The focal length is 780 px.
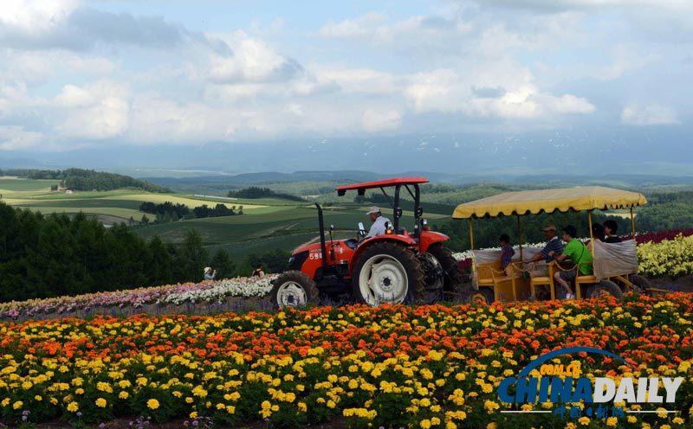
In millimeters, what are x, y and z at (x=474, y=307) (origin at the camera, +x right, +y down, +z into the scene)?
(1973, 1438, 12039)

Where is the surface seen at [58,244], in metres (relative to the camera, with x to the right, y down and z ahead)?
(-17.34, 1.80, 46.94)

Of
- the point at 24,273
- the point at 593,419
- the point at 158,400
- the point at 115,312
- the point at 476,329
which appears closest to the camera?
the point at 593,419

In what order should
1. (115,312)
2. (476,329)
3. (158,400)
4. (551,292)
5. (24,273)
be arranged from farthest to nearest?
(24,273) > (115,312) > (551,292) > (476,329) > (158,400)

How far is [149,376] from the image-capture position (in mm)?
8641

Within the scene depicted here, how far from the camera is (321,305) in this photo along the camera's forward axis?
14617 mm

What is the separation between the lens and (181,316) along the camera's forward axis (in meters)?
13.3

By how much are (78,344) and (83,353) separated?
46cm

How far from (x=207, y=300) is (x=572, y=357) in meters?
12.7

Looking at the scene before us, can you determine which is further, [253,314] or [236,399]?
[253,314]

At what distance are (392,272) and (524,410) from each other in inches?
288

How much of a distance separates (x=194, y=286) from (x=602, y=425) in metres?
17.5

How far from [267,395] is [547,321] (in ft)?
15.6

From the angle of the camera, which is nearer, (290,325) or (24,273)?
(290,325)

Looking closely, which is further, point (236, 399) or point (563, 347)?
point (563, 347)

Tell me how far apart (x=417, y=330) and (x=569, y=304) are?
245cm

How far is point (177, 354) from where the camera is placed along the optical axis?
32.3ft

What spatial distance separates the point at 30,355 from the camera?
10.3 meters

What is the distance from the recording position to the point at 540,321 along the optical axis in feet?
36.1

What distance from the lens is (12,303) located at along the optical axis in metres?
26.1

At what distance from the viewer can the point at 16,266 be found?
4669cm

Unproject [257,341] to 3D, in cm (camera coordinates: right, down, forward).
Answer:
(-119, 170, 1042)

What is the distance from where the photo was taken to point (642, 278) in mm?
14211
